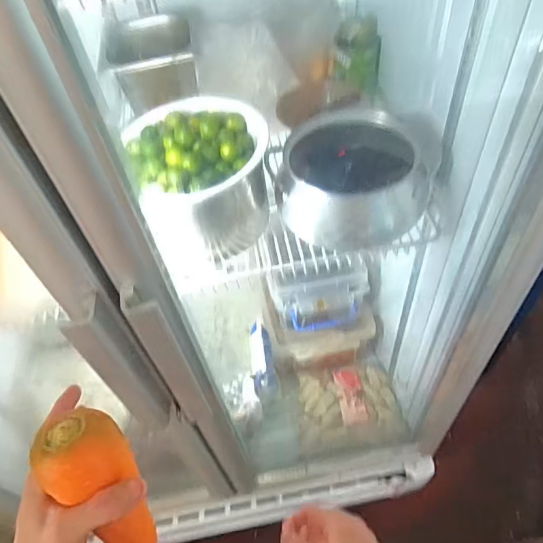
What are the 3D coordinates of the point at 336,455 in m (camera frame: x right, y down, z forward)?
(0.150, 0.426, 1.050)

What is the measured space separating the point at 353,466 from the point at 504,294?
66.3cm

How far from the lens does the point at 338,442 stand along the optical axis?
104.6 centimetres

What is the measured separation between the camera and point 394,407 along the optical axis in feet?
3.465

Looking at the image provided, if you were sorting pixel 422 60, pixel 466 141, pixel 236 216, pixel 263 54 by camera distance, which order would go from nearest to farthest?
pixel 466 141
pixel 236 216
pixel 263 54
pixel 422 60

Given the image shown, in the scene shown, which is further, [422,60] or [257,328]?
[257,328]

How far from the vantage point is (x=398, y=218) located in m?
0.592

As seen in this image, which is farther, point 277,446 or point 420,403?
point 277,446

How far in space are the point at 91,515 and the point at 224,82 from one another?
70.3 centimetres

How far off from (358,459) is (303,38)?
2.922 ft

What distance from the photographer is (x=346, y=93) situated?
759mm

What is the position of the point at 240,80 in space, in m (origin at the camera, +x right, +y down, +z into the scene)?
(-0.052, -0.321, 0.762)

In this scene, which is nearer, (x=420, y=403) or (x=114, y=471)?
(x=114, y=471)

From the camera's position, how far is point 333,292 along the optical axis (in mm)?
984

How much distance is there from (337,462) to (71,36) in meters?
1.003

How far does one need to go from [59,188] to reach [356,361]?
939 mm

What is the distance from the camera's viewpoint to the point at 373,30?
0.738 metres

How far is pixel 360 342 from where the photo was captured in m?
1.085

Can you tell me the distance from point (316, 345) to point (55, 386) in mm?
592

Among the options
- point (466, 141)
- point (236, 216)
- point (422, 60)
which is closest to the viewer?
point (466, 141)

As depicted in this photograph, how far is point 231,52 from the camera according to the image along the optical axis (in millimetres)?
766

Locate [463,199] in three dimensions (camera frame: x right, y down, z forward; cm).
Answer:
(23.7, -8.9, 56.1)

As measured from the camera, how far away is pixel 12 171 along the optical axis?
1.021ft
